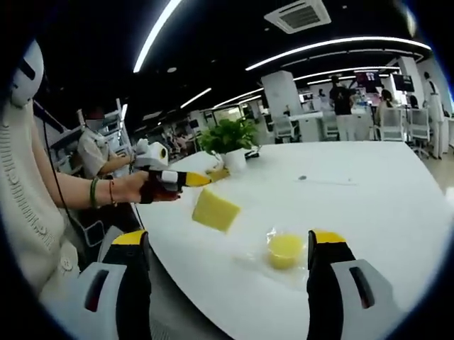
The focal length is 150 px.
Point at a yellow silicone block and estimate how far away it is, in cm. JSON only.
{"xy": [216, 210], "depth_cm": 28.8}
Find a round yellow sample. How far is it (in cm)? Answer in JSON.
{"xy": [285, 250], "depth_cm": 26.4}
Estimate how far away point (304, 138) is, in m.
2.972
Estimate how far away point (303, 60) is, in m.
3.883
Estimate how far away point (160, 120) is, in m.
5.149
